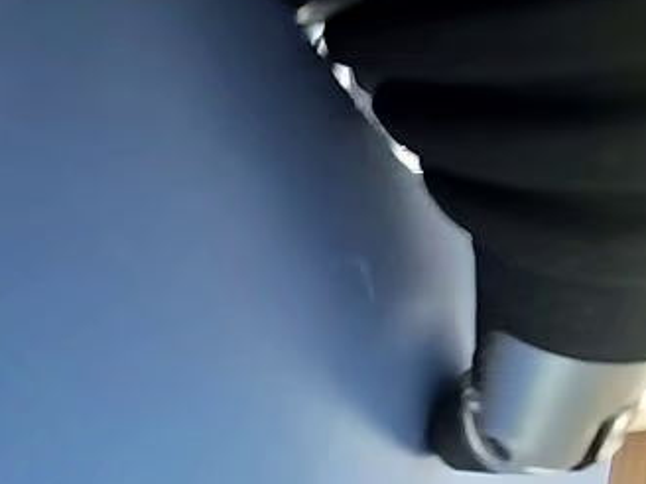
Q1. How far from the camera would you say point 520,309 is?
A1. Approximately 8.9 centimeters

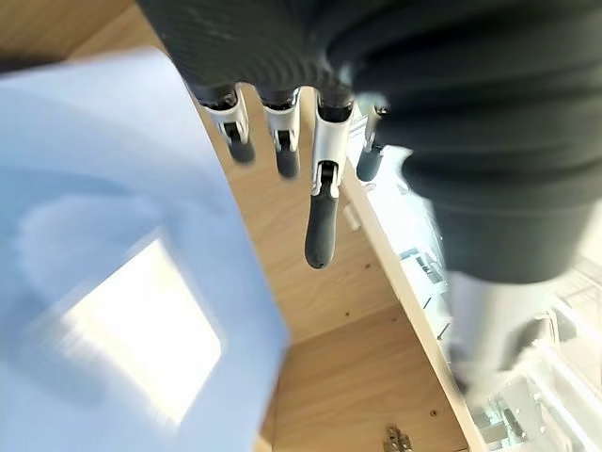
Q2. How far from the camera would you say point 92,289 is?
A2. Approximately 15.3 centimeters

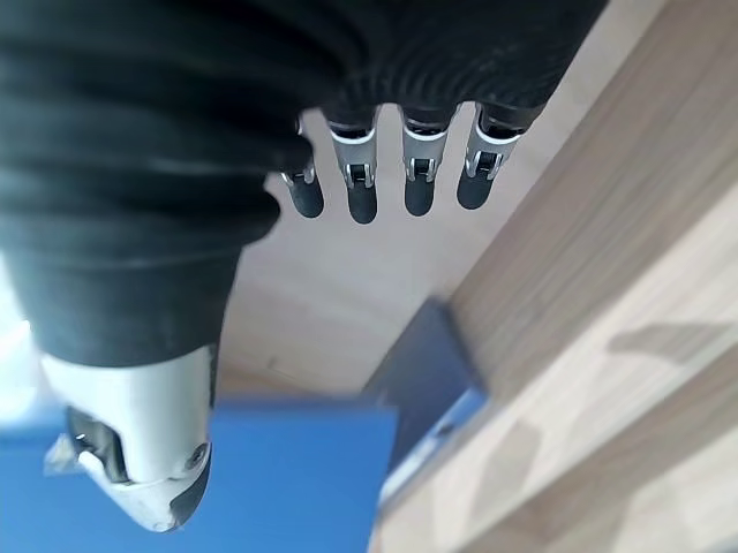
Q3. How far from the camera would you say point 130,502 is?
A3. Approximately 9.6 centimeters

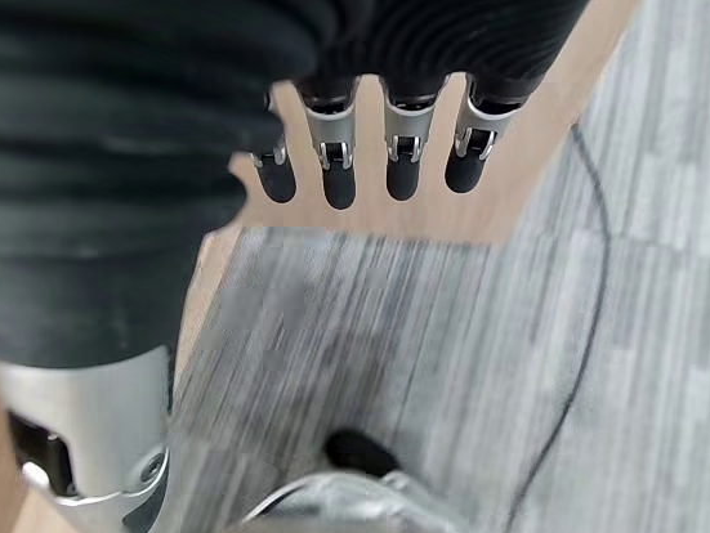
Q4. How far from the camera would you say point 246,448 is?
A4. Approximately 59.0 centimeters

